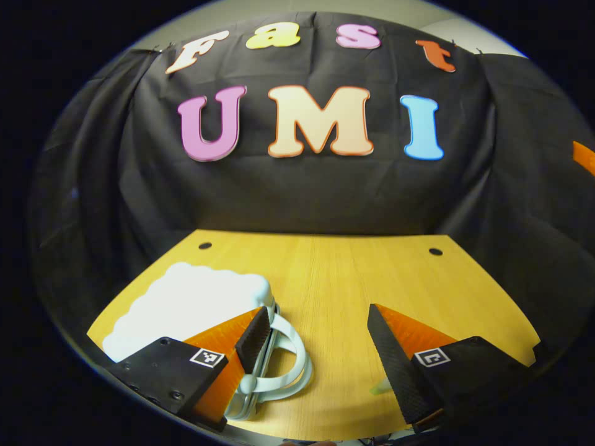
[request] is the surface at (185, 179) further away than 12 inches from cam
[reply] yes
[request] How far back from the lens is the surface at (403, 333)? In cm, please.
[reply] 8.6 centimetres
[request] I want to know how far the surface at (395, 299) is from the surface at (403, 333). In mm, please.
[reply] 374 millimetres
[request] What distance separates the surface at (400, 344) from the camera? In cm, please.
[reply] 7.5 centimetres
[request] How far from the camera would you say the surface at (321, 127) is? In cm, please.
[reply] 55.1 centimetres
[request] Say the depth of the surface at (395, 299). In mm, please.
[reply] 393 millimetres
